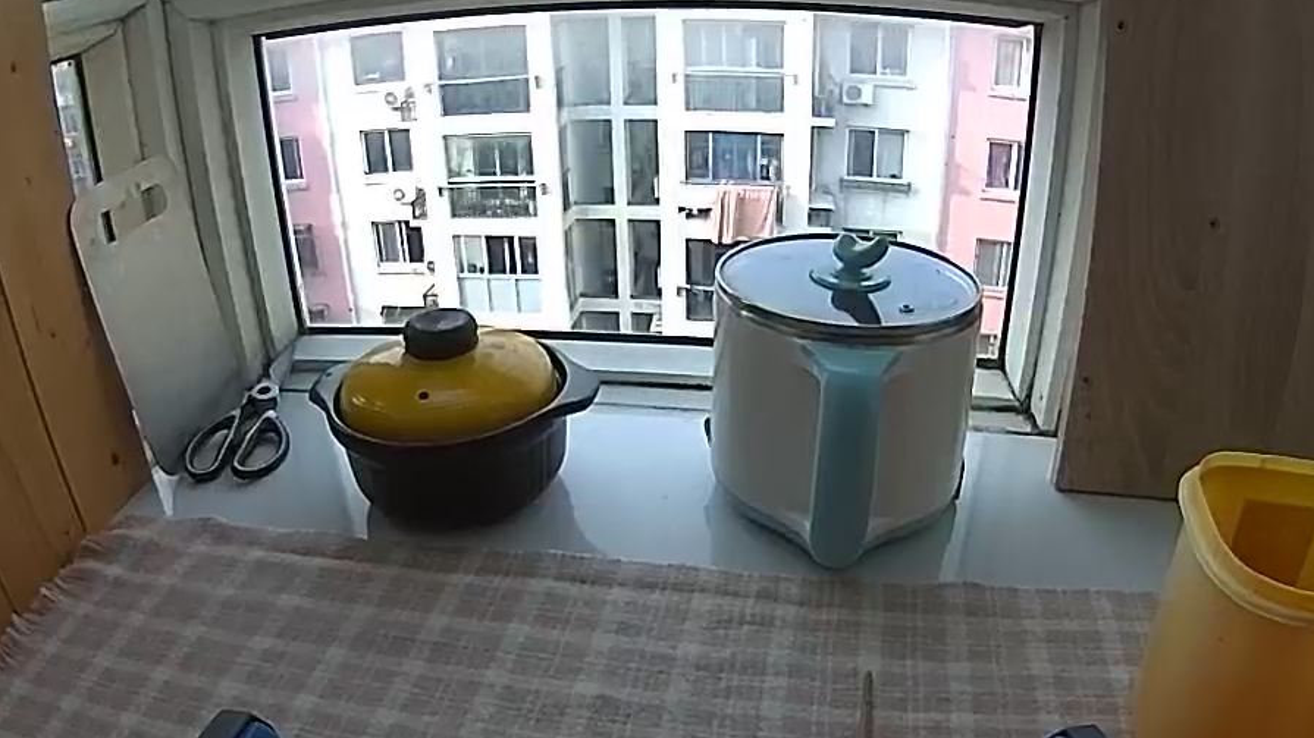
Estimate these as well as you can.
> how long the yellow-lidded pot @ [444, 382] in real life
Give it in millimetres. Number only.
141
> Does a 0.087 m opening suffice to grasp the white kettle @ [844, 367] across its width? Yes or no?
no
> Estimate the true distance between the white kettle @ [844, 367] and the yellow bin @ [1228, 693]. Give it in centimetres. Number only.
25.3
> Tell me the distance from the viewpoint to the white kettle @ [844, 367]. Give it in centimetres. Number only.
46.4
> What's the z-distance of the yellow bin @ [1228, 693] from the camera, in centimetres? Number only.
32.7
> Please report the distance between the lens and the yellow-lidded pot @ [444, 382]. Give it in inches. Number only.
21.7
